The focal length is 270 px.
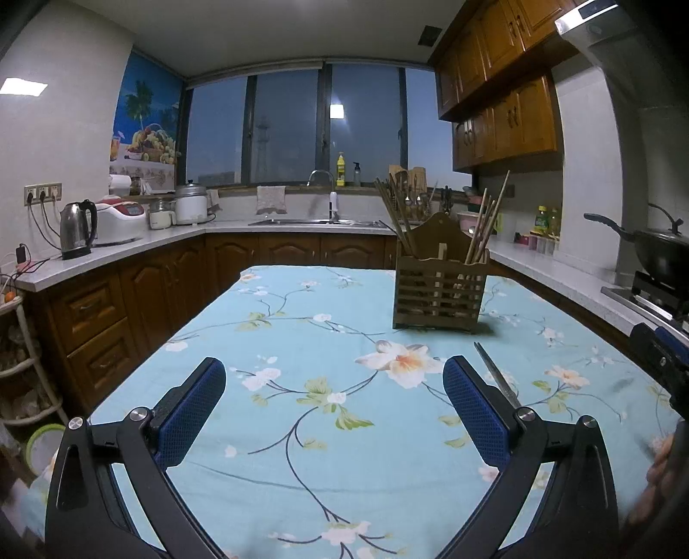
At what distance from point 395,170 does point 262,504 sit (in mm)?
1885

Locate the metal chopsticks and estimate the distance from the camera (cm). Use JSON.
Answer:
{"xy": [495, 374], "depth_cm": 27.2}

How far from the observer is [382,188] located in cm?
36.7

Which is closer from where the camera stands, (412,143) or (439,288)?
(439,288)

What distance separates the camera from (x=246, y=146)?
6.443 feet

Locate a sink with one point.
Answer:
(319,222)

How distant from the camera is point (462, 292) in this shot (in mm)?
372

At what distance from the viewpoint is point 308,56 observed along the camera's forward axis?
165.1cm

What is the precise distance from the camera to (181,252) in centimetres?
124.8

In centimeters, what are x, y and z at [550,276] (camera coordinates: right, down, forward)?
(59.1, -1.6, 54.0)

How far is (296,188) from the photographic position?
1880 mm

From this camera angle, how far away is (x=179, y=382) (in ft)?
0.819

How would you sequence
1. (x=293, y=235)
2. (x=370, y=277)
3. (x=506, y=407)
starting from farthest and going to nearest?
1. (x=293, y=235)
2. (x=370, y=277)
3. (x=506, y=407)

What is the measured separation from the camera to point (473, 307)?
0.375 metres

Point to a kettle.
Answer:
(78, 230)

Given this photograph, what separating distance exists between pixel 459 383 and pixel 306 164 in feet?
7.071

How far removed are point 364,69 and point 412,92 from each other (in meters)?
0.463

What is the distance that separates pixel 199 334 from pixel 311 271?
1.288 feet

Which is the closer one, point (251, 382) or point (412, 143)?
point (251, 382)

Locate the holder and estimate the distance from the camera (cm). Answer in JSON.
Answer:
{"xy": [437, 293], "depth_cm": 38.0}

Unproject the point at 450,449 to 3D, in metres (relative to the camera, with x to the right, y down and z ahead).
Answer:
(0.101, 0.143, 0.178)
